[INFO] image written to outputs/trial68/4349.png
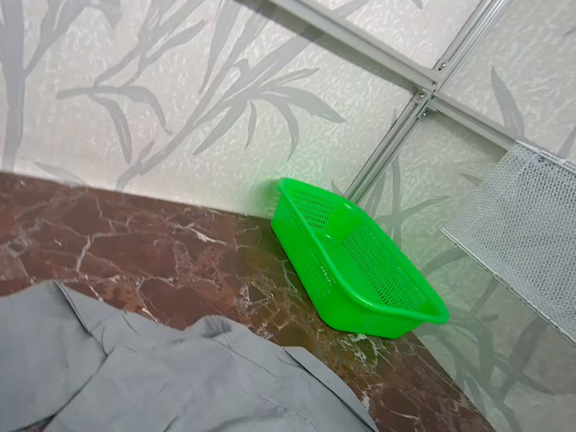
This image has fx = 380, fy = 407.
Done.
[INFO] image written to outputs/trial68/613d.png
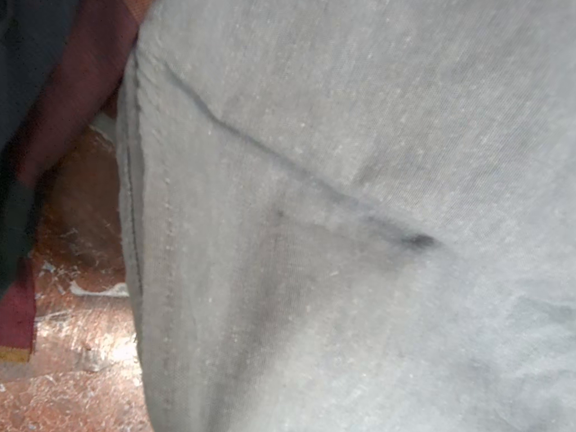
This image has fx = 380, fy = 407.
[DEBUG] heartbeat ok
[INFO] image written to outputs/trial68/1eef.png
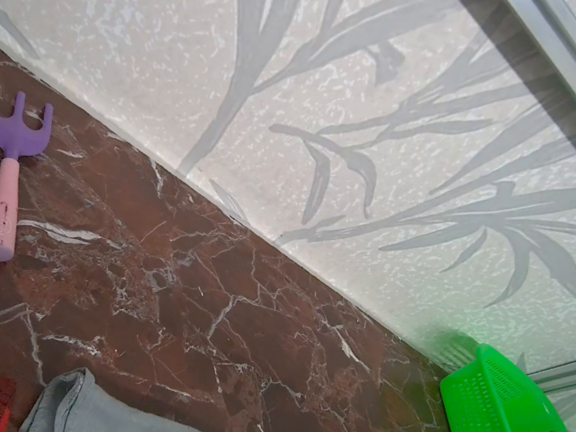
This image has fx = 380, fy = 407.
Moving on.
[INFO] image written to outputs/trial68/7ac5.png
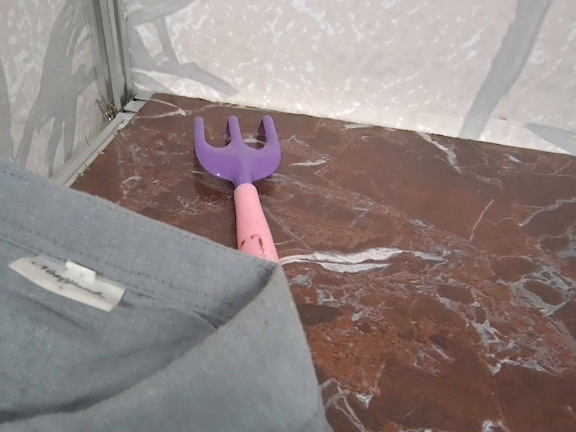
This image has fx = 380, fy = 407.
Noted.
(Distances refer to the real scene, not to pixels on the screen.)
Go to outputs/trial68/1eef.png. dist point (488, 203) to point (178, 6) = 49.9 centimeters
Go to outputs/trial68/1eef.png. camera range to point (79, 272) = 33.9 centimeters
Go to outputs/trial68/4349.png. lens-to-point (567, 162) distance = 79.1 centimeters
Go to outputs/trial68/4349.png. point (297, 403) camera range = 49.8 centimeters
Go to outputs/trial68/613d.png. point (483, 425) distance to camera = 17.6 centimeters
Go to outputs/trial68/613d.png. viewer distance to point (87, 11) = 8.8 centimeters
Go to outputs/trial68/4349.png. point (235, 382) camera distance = 46.7 centimeters
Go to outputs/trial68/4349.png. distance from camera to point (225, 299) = 60.9 centimeters
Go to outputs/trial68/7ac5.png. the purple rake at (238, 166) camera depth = 30.2 centimeters
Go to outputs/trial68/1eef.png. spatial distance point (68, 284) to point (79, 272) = 1.9 centimeters
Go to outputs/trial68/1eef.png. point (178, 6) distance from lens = 44.9 centimeters
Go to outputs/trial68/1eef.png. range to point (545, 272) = 73.5 centimeters
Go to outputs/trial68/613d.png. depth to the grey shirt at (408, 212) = 13.8 centimeters
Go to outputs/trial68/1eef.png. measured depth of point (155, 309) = 38.7 centimeters
